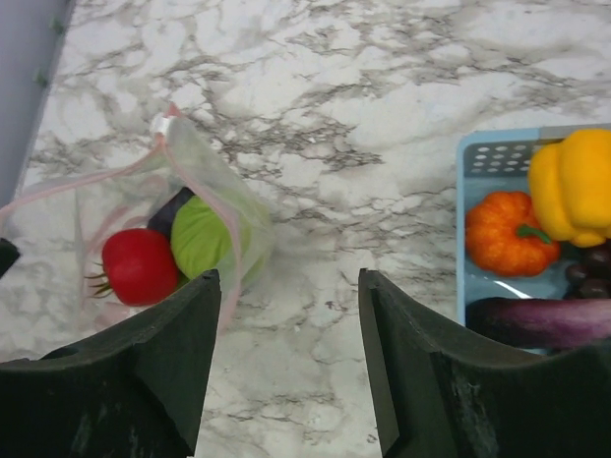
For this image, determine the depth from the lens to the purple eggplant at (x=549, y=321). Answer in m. 0.300 m
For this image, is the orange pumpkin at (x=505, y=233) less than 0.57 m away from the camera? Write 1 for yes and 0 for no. 1
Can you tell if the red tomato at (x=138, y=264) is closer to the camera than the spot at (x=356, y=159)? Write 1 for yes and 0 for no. 1
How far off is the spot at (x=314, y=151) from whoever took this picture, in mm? 465 mm
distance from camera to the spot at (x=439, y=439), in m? 0.066 m
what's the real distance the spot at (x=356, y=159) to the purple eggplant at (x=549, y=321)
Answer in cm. 25.1 cm
